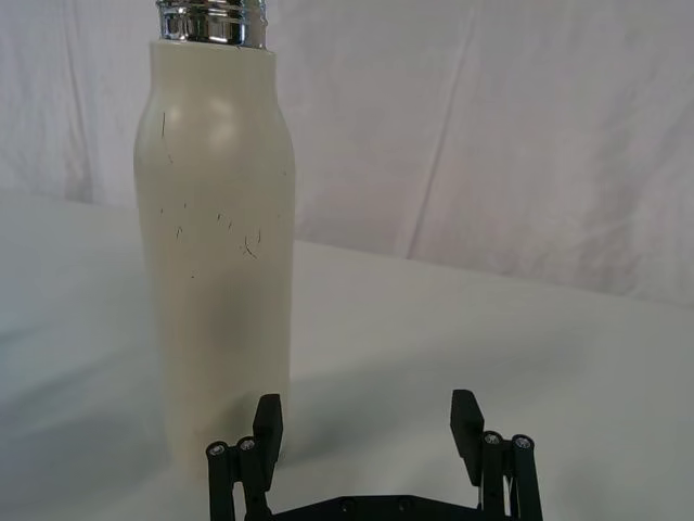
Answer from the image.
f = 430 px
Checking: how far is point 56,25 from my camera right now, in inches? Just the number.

23.3

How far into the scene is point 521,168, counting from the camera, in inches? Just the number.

19.6

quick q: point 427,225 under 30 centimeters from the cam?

Nope.

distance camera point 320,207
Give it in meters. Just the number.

0.573

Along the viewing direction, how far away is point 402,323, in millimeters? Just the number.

385

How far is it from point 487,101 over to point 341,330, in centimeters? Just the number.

31.3

